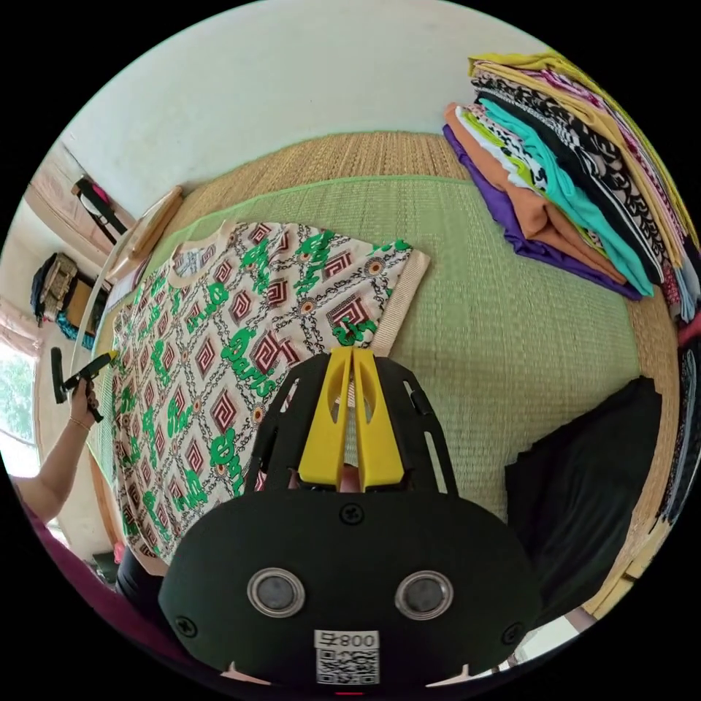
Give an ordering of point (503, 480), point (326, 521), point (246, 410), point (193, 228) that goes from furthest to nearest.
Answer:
point (193, 228) > point (246, 410) > point (503, 480) > point (326, 521)

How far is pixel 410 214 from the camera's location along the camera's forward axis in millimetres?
234

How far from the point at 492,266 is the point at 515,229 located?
0.06 m

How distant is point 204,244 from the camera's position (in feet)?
1.03

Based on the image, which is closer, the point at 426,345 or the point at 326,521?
the point at 326,521

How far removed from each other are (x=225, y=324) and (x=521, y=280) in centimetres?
38.7

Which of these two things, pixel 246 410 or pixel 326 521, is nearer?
pixel 326 521

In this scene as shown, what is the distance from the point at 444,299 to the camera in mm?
198

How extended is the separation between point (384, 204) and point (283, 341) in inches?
9.41

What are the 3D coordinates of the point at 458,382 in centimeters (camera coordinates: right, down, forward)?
(9.9, 2.6, 17.7)

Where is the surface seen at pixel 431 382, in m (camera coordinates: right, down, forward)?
(0.074, 0.025, 0.183)

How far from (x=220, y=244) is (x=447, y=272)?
1.228ft

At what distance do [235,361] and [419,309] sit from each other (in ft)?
0.74

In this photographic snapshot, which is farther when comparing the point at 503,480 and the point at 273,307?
the point at 273,307

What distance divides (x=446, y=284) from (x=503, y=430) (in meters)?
0.16

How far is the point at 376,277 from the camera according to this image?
0.691 ft

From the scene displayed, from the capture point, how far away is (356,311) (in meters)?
0.21

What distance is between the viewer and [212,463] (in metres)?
0.21

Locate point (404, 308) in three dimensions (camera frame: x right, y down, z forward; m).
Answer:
(0.052, -0.047, 0.198)

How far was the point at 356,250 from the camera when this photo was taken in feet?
0.75

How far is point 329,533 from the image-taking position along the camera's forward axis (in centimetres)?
3.9

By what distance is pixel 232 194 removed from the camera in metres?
0.35

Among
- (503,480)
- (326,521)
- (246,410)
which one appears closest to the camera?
(326,521)
